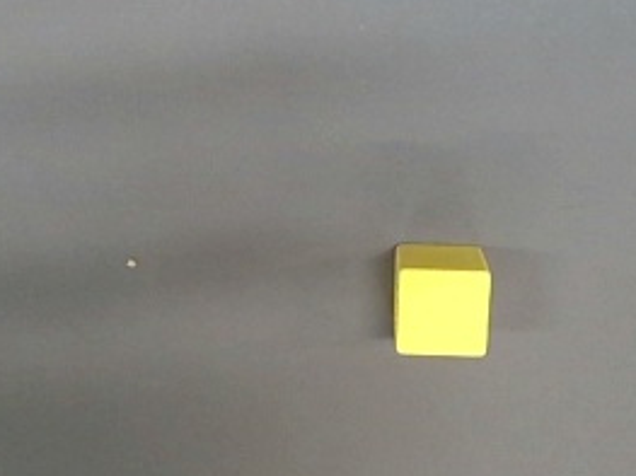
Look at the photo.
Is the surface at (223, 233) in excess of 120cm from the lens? nope
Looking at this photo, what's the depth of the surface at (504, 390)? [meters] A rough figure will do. About 0.57m from the camera.
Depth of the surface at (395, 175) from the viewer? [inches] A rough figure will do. I'd say 21in.
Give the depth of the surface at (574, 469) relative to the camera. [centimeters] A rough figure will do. Around 58cm.
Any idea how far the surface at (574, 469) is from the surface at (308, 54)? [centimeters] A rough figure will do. About 30cm, straight-line.
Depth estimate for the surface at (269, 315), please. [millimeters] Estimated at 567mm.
